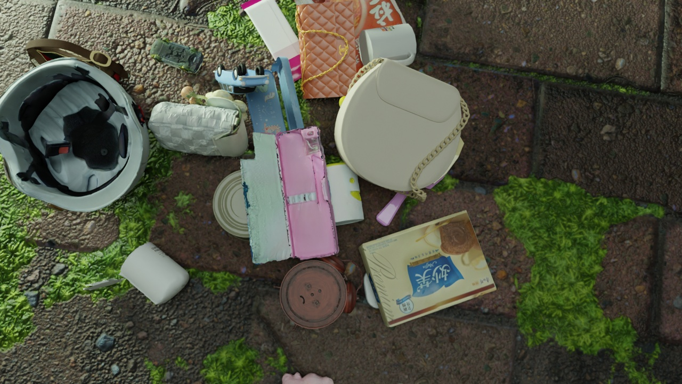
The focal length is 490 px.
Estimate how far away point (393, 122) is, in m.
0.797
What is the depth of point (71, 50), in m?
0.873
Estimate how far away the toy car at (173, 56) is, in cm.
96.7
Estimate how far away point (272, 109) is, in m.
0.924
